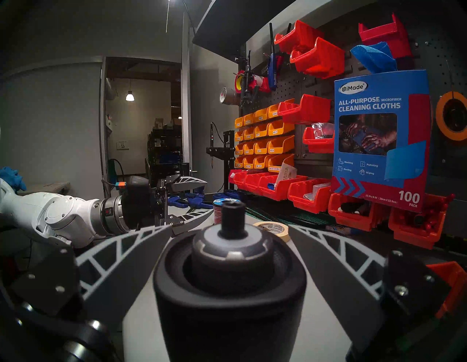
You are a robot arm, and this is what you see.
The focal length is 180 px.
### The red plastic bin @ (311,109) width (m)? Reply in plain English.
0.089 metres or so.

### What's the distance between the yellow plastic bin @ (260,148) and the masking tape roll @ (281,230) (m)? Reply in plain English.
It comes to 0.451 metres.

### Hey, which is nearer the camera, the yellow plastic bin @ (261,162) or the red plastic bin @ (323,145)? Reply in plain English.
It looks like the red plastic bin is nearer.

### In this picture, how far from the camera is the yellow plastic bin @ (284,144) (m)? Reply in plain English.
Approximately 0.691 metres.

